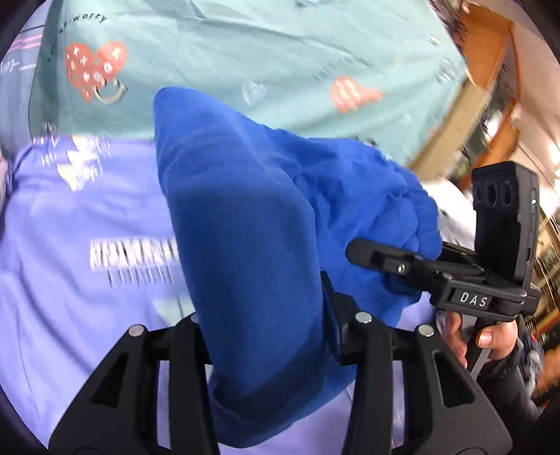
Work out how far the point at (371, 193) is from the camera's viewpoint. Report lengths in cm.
approximately 13.9 cm
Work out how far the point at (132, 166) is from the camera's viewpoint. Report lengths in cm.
approximately 32.2 cm
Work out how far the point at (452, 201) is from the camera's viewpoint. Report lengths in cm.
approximately 61.3 cm
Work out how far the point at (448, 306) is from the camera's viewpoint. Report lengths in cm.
approximately 9.0 cm
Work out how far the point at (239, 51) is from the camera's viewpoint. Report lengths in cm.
approximately 29.0 cm
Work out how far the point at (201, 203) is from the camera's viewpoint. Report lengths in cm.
approximately 6.9 cm
